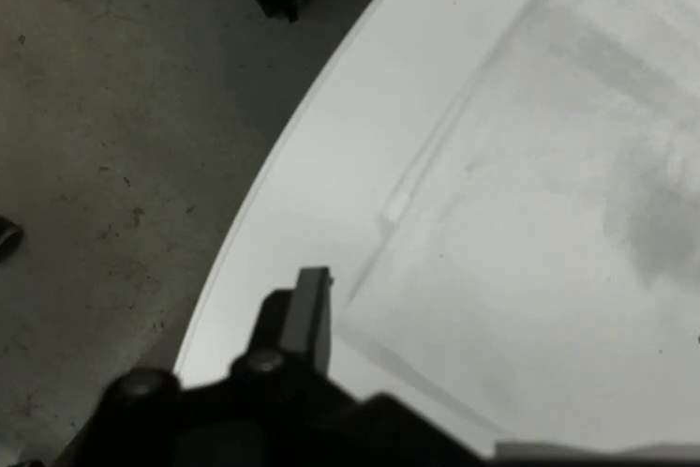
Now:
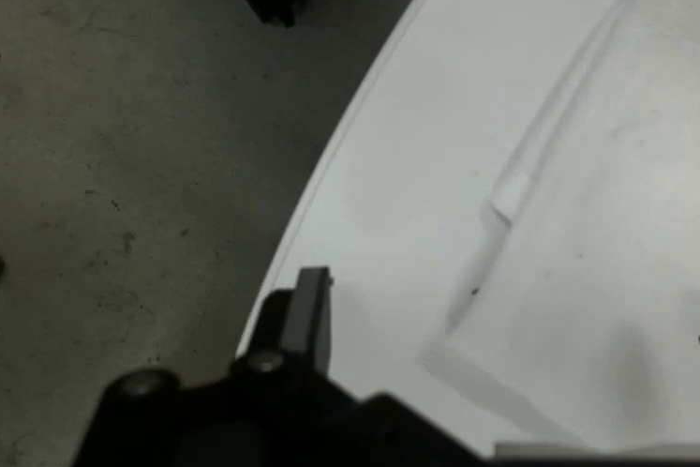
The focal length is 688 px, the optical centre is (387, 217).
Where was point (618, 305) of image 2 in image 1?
[473, 293]
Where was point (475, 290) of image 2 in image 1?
[364, 277]
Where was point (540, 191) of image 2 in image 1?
[416, 207]
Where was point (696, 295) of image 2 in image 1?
[533, 288]
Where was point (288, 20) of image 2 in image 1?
[292, 14]
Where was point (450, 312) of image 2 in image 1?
[349, 293]
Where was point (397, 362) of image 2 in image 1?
hidden
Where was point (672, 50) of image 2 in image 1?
[516, 107]
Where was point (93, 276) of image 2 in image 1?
[105, 247]
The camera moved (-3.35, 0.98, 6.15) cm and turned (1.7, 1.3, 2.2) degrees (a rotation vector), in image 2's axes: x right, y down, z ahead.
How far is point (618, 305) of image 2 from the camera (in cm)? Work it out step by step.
In image 1: (473, 293)
Lens distortion: small
Corrected for the turn = (473, 293) rotated by (-1.7, -1.3, -2.2) degrees = (461, 310)
Parallax in x = 461 - 618 = -157 px
Pixels from centre = 461 - 387 = 74 px
Depth = (focal length * move right - pixels from centre * move ahead) / parallax = (688 * (-3.35) - 74 * 6.15) / (-157) = (-2304.8 - 455.1) / (-157) = -2759.9 / (-157) = 17.6 cm
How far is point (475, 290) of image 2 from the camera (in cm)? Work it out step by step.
In image 1: (364, 277)
Lens distortion: small
Corrected for the turn = (364, 277) rotated by (-1.7, -1.3, -2.2) degrees = (351, 299)
Parallax in x = 351 - 475 = -124 px
Pixels from centre = 351 - 387 = -36 px
Depth = (focal length * move right - pixels from centre * move ahead) / parallax = (688 * (-3.35) - (-36) * 6.15) / (-124) = (-2304.8 - (-221.4)) / (-124) = -2083.4 / (-124) = 16.8 cm
